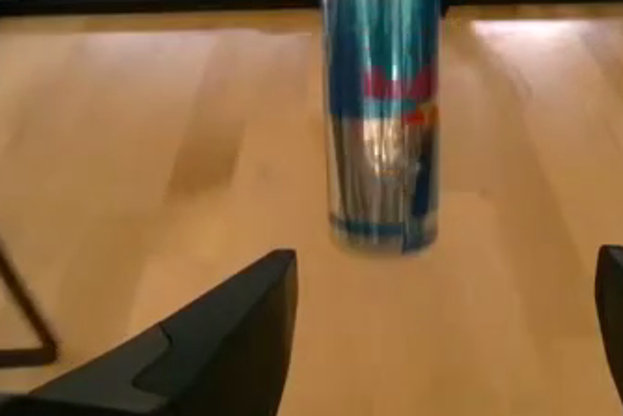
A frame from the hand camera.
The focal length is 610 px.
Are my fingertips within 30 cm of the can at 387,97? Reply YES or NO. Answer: YES
